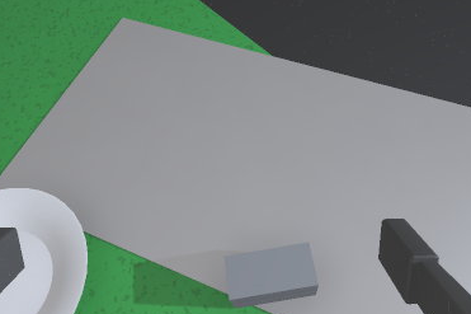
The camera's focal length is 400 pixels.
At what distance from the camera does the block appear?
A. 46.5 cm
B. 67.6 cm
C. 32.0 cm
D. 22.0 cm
C. 32.0 cm
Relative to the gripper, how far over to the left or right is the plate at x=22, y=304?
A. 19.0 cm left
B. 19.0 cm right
A. 19.0 cm left
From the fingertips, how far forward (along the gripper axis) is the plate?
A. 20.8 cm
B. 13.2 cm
A. 20.8 cm
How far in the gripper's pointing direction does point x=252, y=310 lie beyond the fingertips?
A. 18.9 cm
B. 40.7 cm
A. 18.9 cm
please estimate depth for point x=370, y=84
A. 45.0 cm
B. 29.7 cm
A. 45.0 cm
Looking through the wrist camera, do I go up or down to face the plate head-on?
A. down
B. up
A. down
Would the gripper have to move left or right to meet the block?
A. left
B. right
B. right
